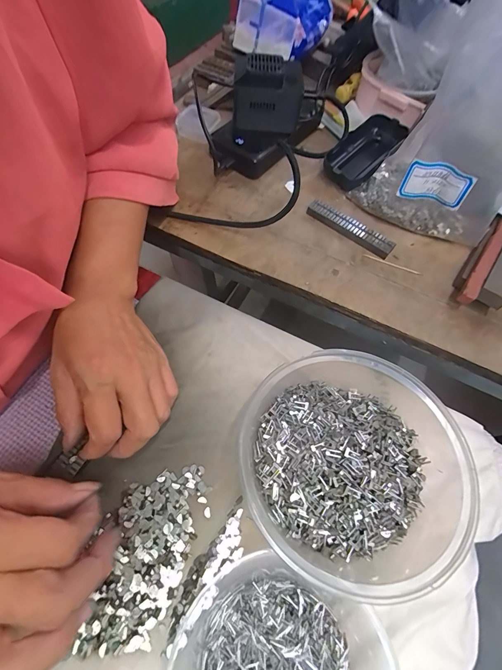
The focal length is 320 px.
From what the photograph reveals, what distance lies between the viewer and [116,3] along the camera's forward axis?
0.180 metres

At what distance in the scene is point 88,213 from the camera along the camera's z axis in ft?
0.804

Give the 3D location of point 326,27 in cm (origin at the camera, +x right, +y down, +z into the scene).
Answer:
(10.8, -44.1, 45.7)

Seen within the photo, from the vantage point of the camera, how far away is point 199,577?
0.219 metres

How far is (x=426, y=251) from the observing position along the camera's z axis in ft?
1.109

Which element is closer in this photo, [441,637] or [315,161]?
[441,637]

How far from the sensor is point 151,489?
0.775 ft

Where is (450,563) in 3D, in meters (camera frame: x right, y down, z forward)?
(0.107, 0.122, 0.170)

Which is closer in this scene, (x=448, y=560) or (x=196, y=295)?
(x=448, y=560)

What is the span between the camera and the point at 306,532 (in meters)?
0.199

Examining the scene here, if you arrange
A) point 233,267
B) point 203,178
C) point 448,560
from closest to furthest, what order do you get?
1. point 448,560
2. point 233,267
3. point 203,178

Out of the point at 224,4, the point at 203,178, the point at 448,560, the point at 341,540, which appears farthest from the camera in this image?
the point at 224,4

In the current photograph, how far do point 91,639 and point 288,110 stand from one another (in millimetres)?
475

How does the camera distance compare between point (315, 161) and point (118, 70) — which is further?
point (315, 161)

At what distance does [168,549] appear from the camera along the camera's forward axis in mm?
219

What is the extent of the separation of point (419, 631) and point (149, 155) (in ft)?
1.329

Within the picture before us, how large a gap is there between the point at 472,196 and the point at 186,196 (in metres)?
0.314

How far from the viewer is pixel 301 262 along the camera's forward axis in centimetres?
32.3

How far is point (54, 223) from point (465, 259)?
370mm

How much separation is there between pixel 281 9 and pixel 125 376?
1.606 feet

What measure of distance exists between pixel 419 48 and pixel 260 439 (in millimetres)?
463

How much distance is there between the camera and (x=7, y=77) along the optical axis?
14.4cm

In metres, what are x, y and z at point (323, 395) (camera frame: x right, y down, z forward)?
(0.054, 0.045, 0.237)
